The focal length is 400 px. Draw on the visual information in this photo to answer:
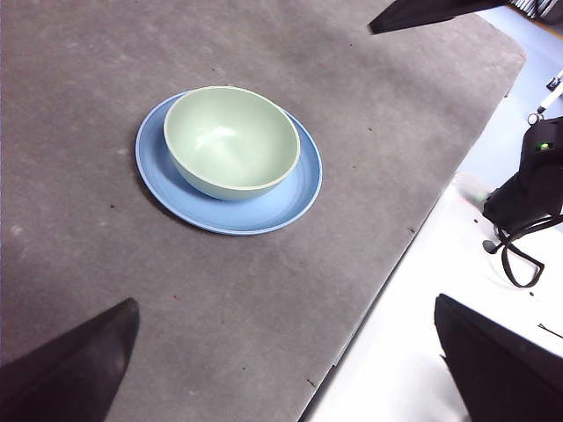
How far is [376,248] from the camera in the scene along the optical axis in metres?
0.45

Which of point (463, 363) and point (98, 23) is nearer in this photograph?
point (463, 363)

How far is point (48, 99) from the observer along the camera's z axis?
0.43m

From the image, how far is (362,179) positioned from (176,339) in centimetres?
29.2

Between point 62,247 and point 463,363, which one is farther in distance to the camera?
point 62,247

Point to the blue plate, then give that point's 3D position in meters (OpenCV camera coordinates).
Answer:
(289,199), at (0.002, -0.014, 0.444)

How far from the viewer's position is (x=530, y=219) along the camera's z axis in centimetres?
47.2

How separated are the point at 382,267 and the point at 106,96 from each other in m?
0.37

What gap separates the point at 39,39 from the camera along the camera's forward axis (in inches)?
18.85

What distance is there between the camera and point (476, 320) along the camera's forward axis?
0.10 meters

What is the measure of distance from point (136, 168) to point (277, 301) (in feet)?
0.66

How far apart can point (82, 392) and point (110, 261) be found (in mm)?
286

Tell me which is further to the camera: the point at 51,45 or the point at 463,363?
the point at 51,45

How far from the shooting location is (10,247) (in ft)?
1.12

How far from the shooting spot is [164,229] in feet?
1.28

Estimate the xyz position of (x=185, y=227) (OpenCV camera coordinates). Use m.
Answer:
(-0.102, 0.016, 0.397)

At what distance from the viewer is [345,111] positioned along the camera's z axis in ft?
1.86

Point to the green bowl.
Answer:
(232, 141)

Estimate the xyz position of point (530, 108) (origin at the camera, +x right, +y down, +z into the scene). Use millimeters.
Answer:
(1332, -568, 2211)
